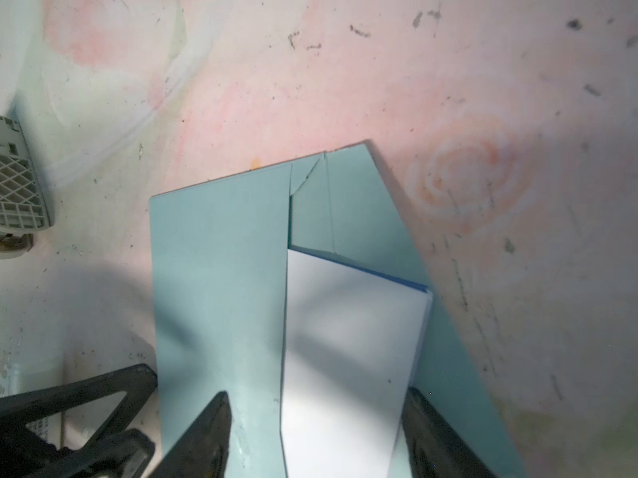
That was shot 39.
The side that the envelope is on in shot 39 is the left.
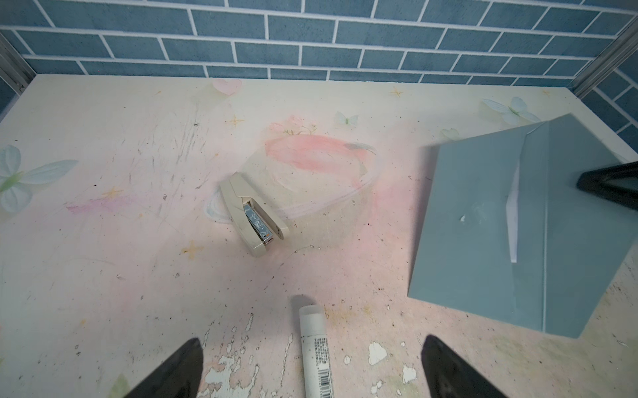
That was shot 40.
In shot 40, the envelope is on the right.
